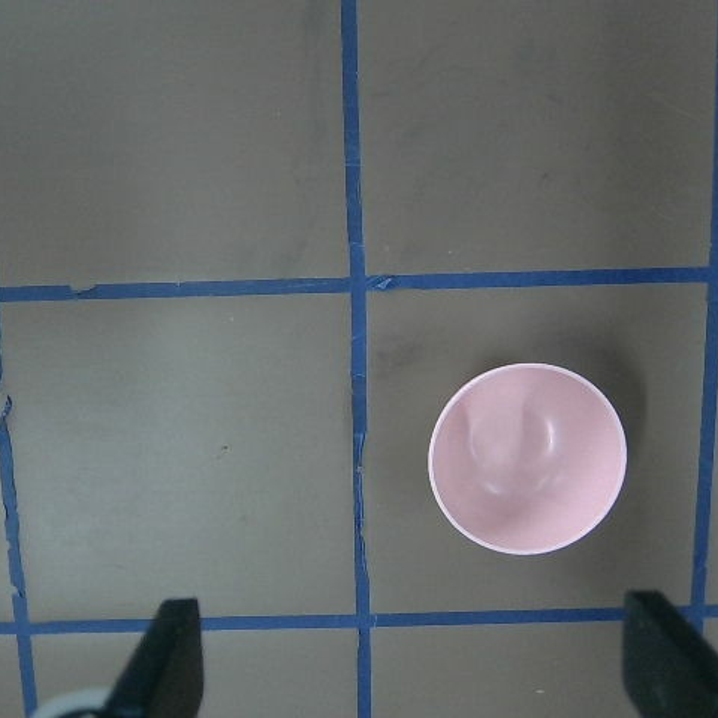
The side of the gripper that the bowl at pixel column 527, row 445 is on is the right.
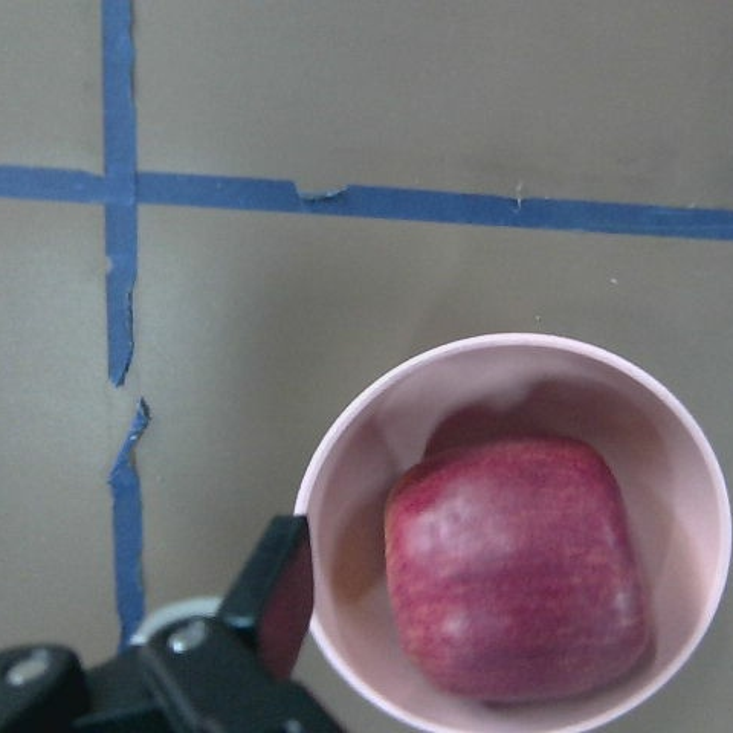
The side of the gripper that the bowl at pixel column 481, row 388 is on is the left.
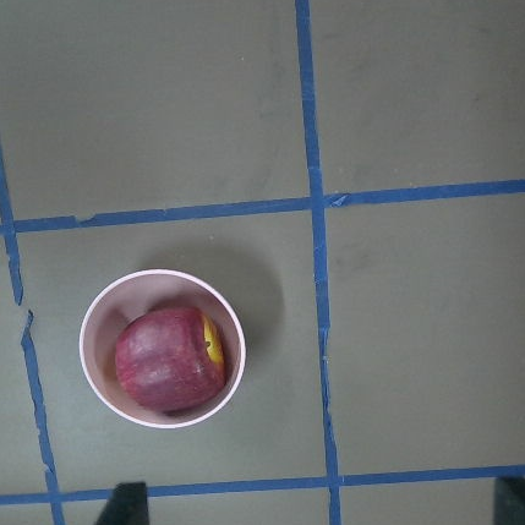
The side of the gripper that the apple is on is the left.
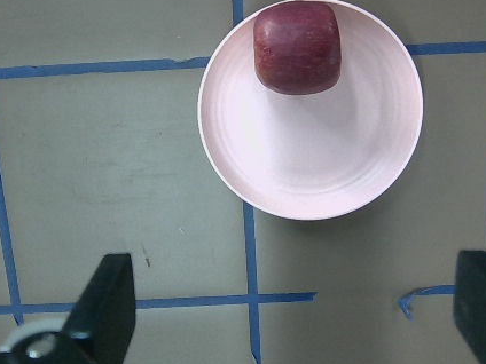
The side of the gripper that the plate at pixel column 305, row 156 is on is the right.
